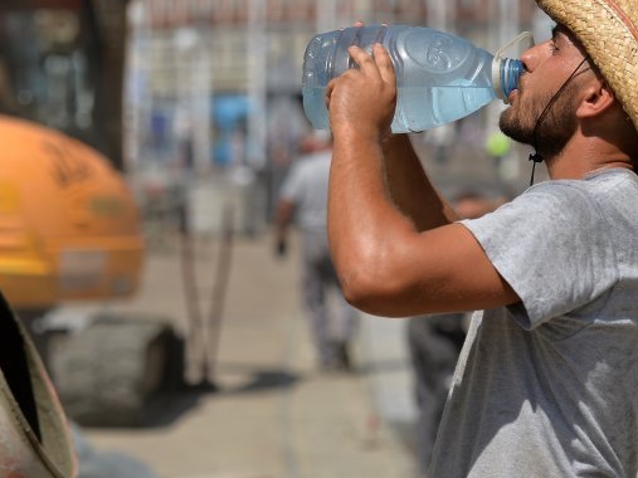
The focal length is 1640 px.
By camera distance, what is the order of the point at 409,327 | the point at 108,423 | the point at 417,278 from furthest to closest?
the point at 108,423 > the point at 409,327 > the point at 417,278

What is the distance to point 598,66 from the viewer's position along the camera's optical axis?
9.06ft

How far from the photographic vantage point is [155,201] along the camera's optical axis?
102ft

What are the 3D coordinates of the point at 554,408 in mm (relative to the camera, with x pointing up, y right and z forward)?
(-281, 390, 2732)

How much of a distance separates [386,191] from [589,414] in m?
0.51

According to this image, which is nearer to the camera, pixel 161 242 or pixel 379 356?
pixel 379 356

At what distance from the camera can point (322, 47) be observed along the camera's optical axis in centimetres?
309

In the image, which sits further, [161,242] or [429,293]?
[161,242]

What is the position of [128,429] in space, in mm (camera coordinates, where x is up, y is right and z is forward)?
(-1208, -1204, 10331)

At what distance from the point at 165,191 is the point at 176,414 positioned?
21.4 metres

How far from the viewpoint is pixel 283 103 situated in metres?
73.8

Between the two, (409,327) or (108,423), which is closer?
(409,327)

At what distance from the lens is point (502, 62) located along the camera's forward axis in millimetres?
2919

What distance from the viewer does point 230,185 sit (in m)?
34.8

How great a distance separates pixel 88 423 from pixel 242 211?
75.5ft

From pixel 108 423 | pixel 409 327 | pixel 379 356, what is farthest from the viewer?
pixel 379 356

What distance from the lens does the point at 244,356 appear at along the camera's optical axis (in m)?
14.4

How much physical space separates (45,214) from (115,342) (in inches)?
56.0

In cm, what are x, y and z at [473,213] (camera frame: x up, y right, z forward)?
(11, 67, 717)

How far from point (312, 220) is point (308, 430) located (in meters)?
2.67

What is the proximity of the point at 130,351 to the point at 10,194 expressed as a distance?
1688 millimetres

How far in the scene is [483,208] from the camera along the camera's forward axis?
7397 millimetres

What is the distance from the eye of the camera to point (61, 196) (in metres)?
9.46
